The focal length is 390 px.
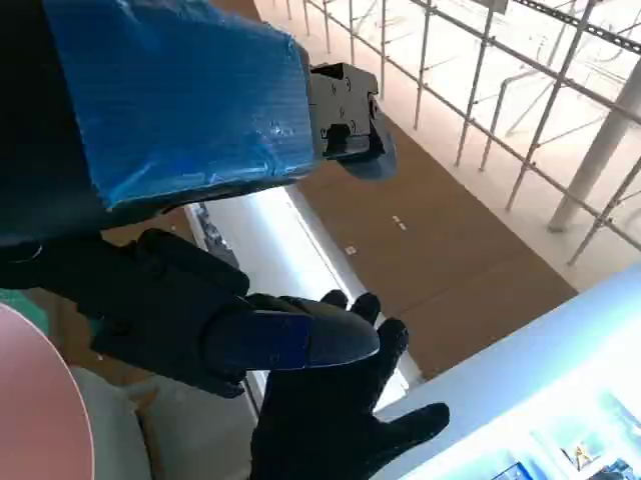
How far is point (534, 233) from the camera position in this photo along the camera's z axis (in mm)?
2442

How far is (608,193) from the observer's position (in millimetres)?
2274

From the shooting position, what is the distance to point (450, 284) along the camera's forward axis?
6.831ft

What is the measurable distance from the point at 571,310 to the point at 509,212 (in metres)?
1.605

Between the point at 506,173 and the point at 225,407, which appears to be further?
the point at 506,173

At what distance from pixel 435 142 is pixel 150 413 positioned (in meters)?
2.644

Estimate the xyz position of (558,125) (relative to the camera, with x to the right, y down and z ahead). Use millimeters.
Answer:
(1584, -777, 2578)

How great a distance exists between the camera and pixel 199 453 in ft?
4.700

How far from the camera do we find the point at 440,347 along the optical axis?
74.63 inches

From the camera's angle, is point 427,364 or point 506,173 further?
point 506,173

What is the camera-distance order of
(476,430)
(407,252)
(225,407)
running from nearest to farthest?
1. (476,430)
2. (225,407)
3. (407,252)

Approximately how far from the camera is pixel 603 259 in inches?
88.18

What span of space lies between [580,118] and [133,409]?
9.735 ft

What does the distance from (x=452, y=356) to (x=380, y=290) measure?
495 mm

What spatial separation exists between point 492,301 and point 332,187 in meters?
1.211

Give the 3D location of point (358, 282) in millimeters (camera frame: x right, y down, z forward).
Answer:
(215, 222, 2184)

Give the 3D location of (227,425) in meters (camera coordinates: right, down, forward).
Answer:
(-0.347, 0.696, 1.484)

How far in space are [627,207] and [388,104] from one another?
193.2cm

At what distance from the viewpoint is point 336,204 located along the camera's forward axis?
252.5 centimetres

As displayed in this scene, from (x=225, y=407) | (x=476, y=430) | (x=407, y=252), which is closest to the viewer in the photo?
(x=476, y=430)

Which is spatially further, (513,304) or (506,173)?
(506,173)

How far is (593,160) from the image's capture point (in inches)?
84.87

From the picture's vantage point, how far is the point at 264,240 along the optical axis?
260.4cm
